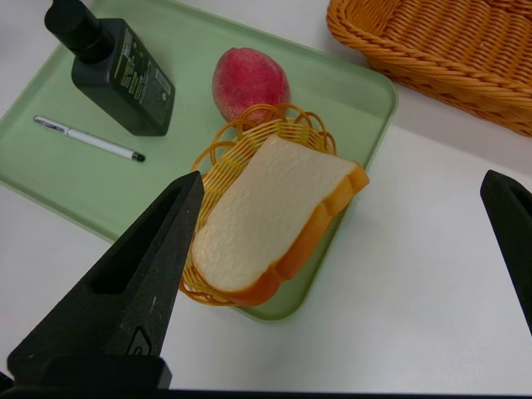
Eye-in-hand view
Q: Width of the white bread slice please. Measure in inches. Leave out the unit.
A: 5.0
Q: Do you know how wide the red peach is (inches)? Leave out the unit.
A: 2.5
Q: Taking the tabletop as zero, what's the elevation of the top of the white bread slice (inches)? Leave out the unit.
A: 3.6
